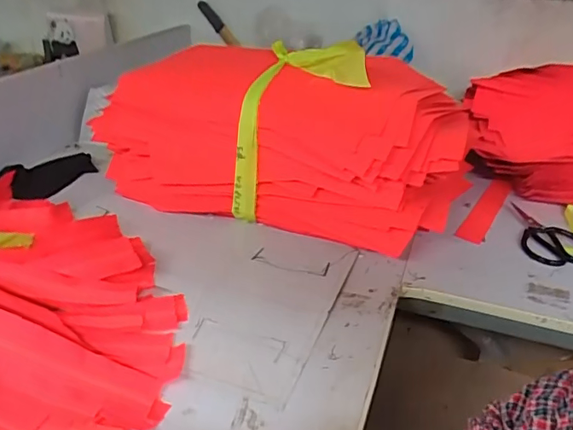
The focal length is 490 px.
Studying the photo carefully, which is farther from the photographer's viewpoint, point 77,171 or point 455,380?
point 455,380

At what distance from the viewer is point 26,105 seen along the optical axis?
1.248 metres

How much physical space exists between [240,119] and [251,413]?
470 mm

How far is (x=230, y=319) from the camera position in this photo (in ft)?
2.234

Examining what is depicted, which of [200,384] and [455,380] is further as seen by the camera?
[455,380]

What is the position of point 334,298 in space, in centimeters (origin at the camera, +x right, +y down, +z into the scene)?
(7.1, 12.2, 71.4)

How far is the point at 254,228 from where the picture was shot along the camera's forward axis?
89.2cm

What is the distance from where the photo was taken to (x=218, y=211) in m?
0.898

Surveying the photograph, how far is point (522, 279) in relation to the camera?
0.751m

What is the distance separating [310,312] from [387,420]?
66.0cm

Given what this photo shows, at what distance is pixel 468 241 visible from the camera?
834 mm

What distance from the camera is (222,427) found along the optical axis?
0.542m

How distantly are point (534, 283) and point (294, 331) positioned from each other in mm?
378

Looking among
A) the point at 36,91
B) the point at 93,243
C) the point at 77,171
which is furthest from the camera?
the point at 36,91

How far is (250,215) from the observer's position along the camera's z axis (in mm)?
890

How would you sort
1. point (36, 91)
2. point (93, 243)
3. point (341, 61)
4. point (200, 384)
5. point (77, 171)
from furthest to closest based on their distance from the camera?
1. point (36, 91)
2. point (77, 171)
3. point (341, 61)
4. point (93, 243)
5. point (200, 384)

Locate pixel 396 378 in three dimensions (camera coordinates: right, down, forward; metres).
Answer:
(0.295, 0.436, 1.300)

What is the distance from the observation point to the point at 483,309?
0.717 m

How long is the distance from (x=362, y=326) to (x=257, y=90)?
0.399 m

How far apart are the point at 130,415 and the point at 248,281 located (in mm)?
270

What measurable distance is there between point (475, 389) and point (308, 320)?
0.792 metres

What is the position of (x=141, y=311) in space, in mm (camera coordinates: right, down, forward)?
(-204, 136, 681)

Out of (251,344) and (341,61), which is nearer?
(251,344)
